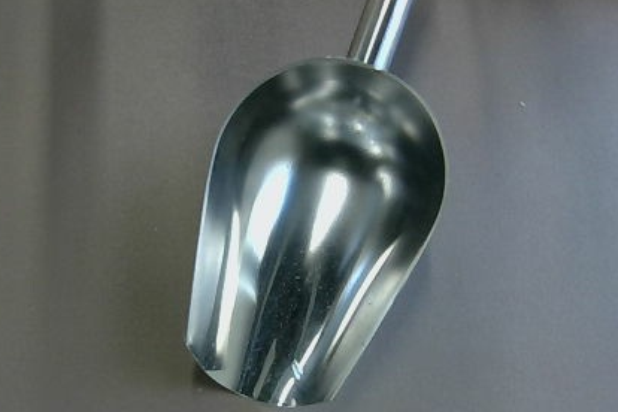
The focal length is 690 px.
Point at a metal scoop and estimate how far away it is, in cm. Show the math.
Location: (317, 245)
Edge pixels: (214, 150), (444, 194)
Size in the image = √((444 - 214)² + (194 - 150)²) = 234 px
Physical size ≈ 9.8 cm
Distance = focal length × physical size / size in the image = 690 × 9.8 / 234 = 28.9 cm
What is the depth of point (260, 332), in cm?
30.3
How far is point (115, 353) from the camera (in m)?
0.322
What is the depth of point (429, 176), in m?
0.290
